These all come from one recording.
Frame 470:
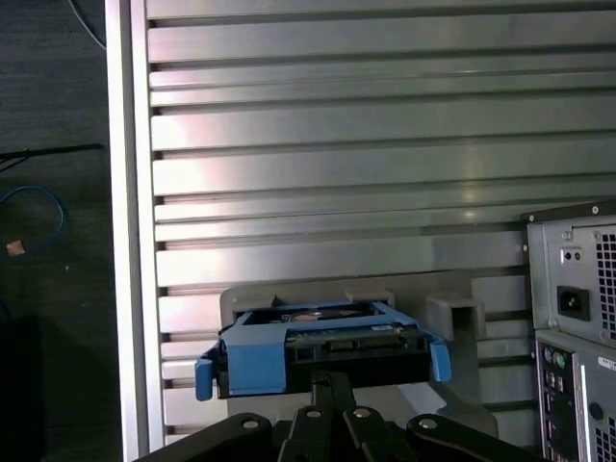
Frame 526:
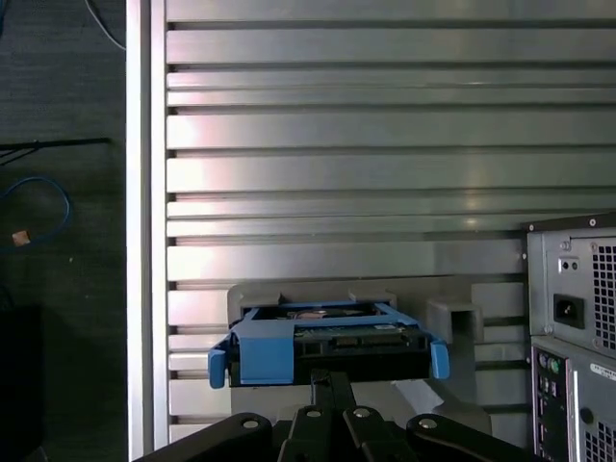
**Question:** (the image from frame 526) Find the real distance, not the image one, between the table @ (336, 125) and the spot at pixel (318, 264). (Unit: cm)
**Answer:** roughly 12.8 centimeters

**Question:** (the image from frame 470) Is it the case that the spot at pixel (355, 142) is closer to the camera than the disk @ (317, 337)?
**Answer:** no

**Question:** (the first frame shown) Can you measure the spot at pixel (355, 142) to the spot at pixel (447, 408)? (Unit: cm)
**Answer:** roughly 22.5 centimeters

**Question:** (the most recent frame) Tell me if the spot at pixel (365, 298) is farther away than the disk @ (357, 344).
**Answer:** yes

